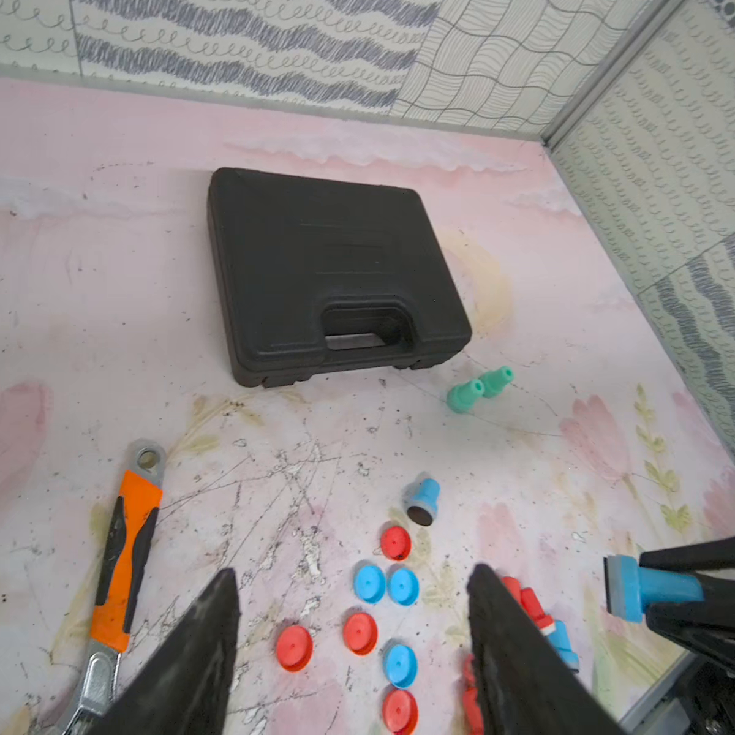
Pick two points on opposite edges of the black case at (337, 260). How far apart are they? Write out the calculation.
True size ≈ 18.2 cm
Opposite edges: (328, 180), (351, 369)
Apparent size = √((351 - 328)² + (369 - 180)²) = 190 px
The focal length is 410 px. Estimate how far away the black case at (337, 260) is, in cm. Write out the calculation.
Depth = focal length × true size / apparent size = 410 × 18.2 / 190 = 39.3 cm
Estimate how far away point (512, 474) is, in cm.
43.8
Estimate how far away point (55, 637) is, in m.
0.253
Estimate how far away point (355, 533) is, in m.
0.349
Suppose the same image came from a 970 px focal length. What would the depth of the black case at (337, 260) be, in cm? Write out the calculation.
Depth = focal length × true size / apparent size = 970 × 18.2 / 190 = 92.9 cm
